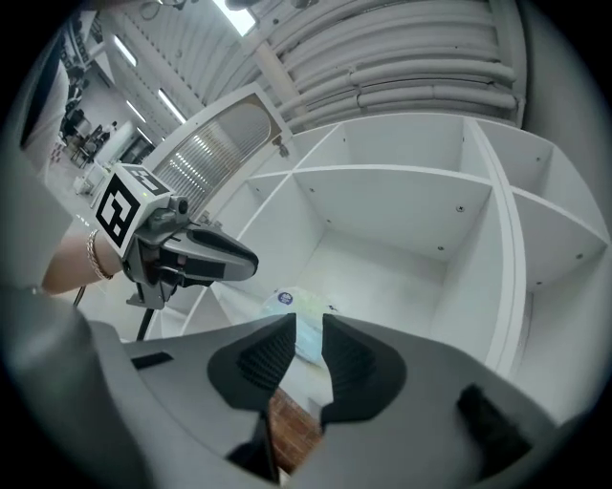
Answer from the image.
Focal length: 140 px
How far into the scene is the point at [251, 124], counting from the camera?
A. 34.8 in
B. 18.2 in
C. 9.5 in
B
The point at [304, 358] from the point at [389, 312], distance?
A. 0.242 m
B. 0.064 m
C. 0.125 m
A
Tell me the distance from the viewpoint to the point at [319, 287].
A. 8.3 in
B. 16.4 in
B
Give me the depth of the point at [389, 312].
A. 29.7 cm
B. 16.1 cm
A
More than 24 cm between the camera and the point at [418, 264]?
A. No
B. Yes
B
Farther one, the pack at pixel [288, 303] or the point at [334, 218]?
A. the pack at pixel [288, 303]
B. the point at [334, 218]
B
